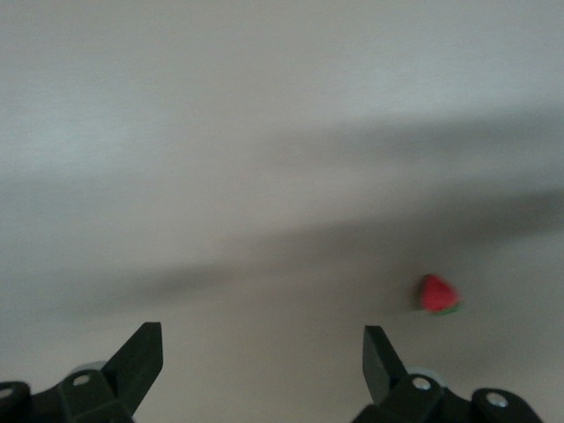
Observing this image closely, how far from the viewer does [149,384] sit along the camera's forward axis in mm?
138

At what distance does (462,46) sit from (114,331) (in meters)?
0.389

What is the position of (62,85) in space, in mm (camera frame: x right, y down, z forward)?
(-168, -98, 256)

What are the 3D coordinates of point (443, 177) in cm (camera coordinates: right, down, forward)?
(14.4, -3.4, 30.7)

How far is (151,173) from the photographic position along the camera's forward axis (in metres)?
0.277

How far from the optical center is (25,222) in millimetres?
274

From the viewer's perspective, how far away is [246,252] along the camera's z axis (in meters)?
0.300

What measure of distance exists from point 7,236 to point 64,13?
0.178 meters

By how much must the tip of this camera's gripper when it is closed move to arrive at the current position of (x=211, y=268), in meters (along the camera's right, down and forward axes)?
(-0.054, -0.016, 0.136)

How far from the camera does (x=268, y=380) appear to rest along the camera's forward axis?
1.085 feet

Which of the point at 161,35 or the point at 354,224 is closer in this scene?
the point at 161,35

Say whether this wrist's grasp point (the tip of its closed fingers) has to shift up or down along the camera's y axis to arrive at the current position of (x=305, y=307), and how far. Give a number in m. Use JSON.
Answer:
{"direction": "down", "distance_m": 0.023}

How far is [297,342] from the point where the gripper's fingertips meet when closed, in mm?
173

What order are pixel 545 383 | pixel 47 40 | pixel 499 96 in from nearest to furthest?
pixel 47 40 < pixel 499 96 < pixel 545 383

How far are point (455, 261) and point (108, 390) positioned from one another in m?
0.313

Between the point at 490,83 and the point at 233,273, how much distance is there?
27.9 cm

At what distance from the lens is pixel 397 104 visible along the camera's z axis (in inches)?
11.35

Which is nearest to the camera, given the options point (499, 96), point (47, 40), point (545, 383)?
point (47, 40)

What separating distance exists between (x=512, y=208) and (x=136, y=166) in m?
0.342

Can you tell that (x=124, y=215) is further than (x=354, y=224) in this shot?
No

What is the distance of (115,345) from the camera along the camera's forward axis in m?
0.305

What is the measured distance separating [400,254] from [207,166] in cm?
19.1

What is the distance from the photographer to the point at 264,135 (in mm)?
281

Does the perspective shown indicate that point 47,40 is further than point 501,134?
No

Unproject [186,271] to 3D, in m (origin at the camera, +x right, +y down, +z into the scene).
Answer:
(-0.086, 0.049, 0.298)

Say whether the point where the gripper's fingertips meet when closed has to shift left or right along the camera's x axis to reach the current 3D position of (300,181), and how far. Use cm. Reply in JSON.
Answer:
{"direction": "right", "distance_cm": 2.4}

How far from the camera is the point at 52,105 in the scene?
10.16 inches
